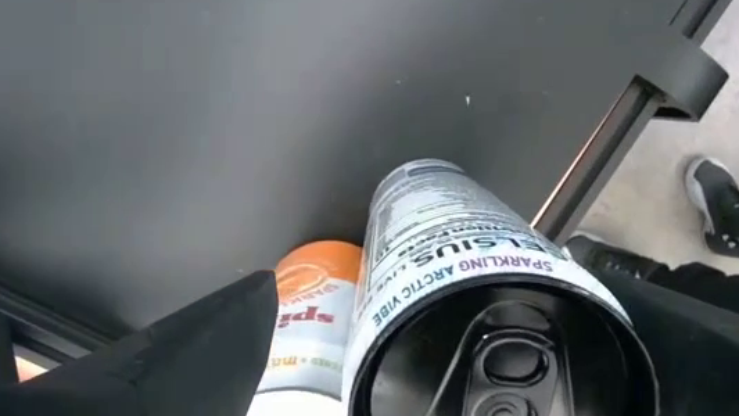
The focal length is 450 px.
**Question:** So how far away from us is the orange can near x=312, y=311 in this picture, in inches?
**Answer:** 5.7 in

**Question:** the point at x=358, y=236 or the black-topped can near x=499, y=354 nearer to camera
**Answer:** the black-topped can near x=499, y=354

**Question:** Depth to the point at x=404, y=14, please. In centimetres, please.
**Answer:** 20.2 cm

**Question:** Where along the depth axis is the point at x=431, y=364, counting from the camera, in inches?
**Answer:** 3.0 in

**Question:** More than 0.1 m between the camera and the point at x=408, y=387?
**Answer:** no

